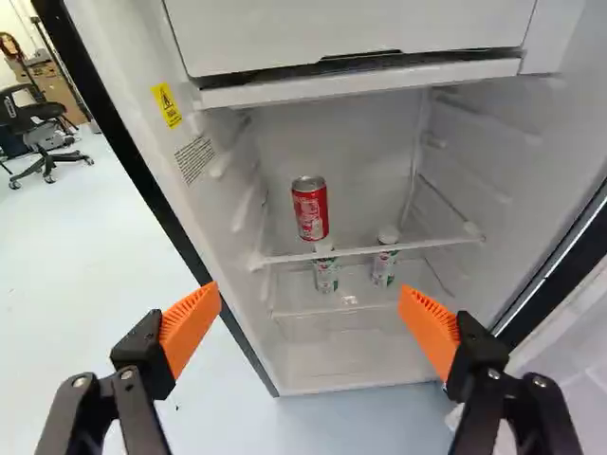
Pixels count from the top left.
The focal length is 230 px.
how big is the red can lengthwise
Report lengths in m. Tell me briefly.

Best guess, 0.111 m.

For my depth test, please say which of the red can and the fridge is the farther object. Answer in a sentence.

The fridge is more distant.

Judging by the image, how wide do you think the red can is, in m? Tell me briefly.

Looks like 0.053 m.

